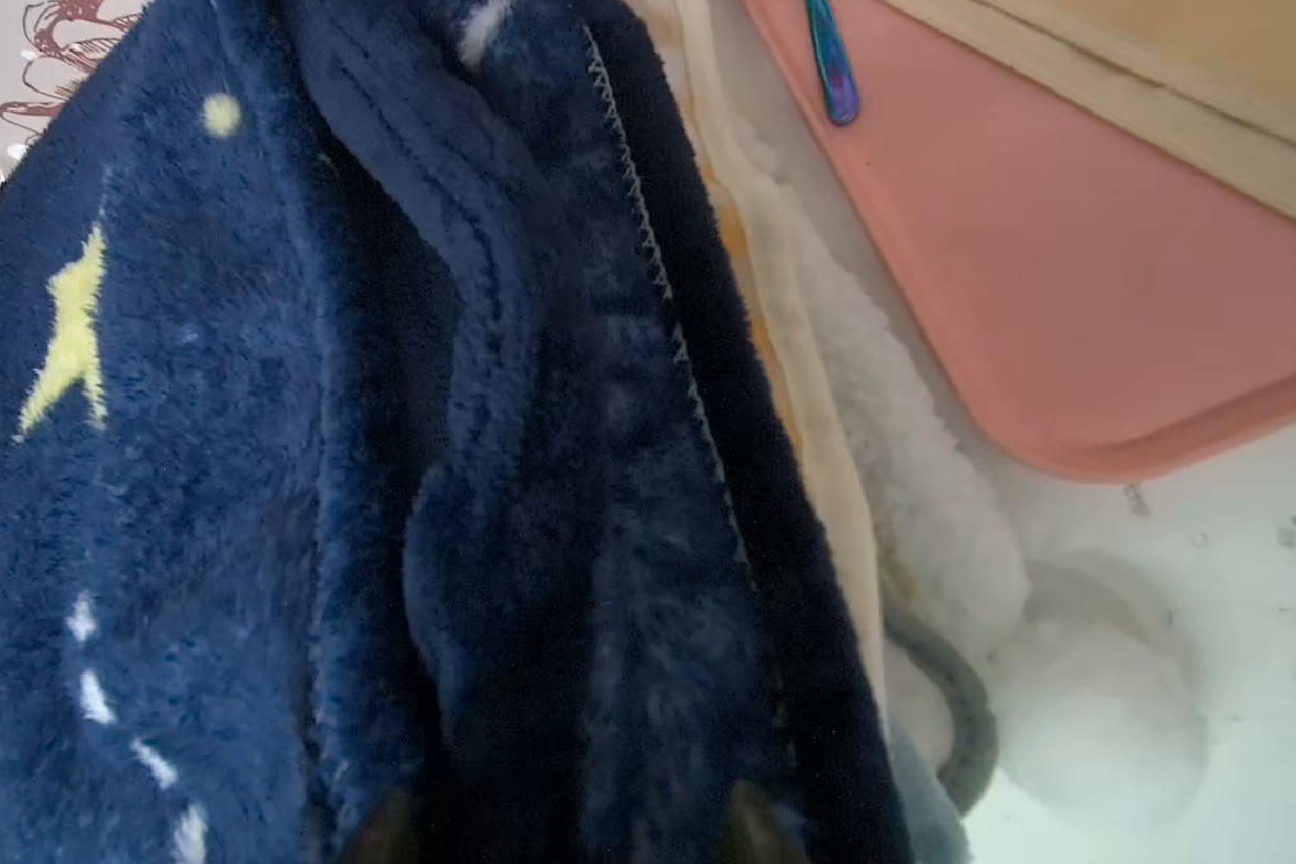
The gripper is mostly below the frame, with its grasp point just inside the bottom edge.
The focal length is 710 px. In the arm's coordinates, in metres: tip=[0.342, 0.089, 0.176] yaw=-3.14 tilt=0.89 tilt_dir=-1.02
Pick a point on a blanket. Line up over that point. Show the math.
Blanket: pixel (305, 448)
Spot straight below the gripper: (570, 814)
Gap right in the picture ≈ -0.062 m
Gap up in the picture ≈ 0.054 m
Picture right, in the arm's axes = (cos(yaw), sin(yaw)) = (cos(-3.14), sin(-3.14)) = (-1.000, -0.002)
Picture up, in the arm's axes = (-sin(yaw), cos(yaw)) = (0.002, -1.000)
Move = gap right · picture right + gap up · picture up = -0.062 · (-1.000, -0.002) + 0.054 · (0.002, -1.000) = (0.062, -0.054) m
New position = tip + move = (0.342, 0.089) + (0.062, -0.054) = (0.404, 0.035) m
Length of the move = √(0.062² + (-0.054)²) = 0.082 m
Already lined up (within 0.02 m)? 0.082 ≥ 0.02, so no
